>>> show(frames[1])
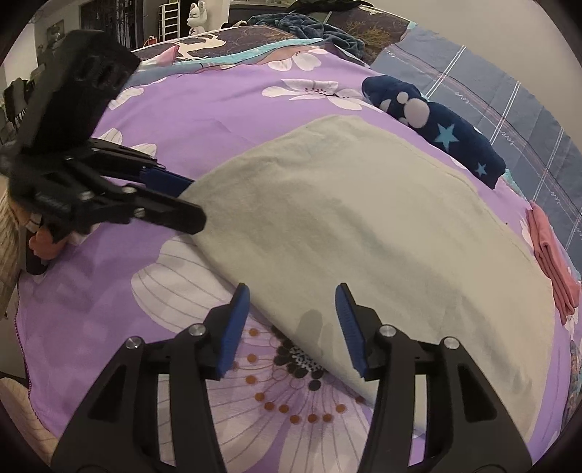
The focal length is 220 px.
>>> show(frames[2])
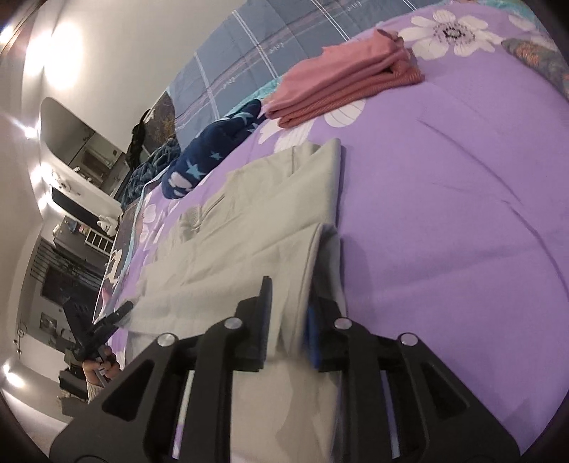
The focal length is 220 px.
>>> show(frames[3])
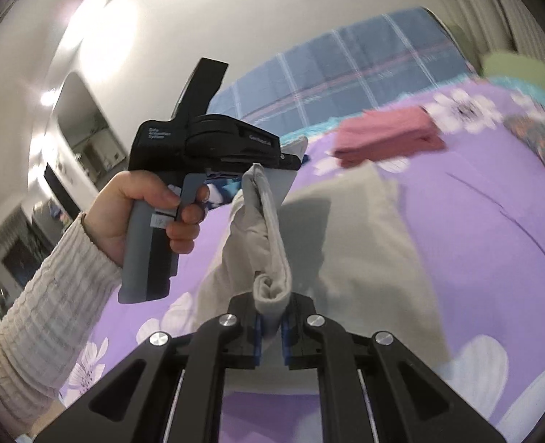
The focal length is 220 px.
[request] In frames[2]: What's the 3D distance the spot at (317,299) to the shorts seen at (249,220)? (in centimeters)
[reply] 14.0 cm
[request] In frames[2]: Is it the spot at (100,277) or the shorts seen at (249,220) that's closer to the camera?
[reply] the shorts seen at (249,220)
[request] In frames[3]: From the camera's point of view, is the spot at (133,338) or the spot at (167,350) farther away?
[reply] the spot at (133,338)
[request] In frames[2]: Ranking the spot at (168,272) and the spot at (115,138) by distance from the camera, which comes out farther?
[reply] the spot at (115,138)
